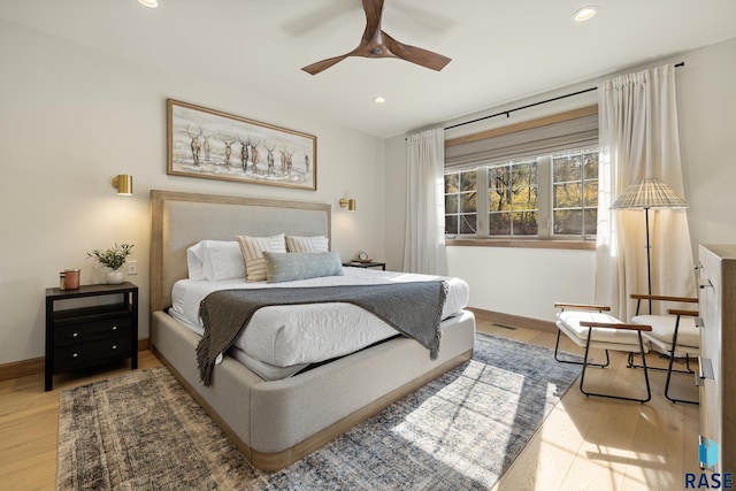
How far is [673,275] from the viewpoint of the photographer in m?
2.77

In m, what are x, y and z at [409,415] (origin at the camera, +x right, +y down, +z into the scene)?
(0.25, 1.01, 1.92)

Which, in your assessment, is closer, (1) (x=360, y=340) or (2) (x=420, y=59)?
(1) (x=360, y=340)

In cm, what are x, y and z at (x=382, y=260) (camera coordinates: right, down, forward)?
(23, 24, 525)

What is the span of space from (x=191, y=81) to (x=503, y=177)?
11.9 ft

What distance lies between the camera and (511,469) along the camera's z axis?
149cm

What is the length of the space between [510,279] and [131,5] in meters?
4.26

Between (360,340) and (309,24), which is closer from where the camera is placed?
(360,340)

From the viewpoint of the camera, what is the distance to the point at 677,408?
1978 mm

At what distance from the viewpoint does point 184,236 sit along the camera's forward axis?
308cm

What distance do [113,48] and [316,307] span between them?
293 cm

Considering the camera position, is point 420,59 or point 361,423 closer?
point 361,423

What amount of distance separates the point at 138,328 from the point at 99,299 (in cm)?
40

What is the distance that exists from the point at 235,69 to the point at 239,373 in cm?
281

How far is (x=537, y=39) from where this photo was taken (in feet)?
8.48

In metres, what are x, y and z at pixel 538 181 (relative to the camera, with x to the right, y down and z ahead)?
(1.97, -0.74, 3.72)

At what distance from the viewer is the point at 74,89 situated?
8.68 ft

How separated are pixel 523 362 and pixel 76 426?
3.07 metres

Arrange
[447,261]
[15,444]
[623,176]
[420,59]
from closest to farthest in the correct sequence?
[15,444] → [420,59] → [623,176] → [447,261]

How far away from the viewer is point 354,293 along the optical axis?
6.78 ft

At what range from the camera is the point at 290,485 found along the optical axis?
54.2 inches

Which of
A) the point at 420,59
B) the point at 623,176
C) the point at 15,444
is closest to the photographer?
the point at 15,444

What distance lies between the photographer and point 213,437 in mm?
1694
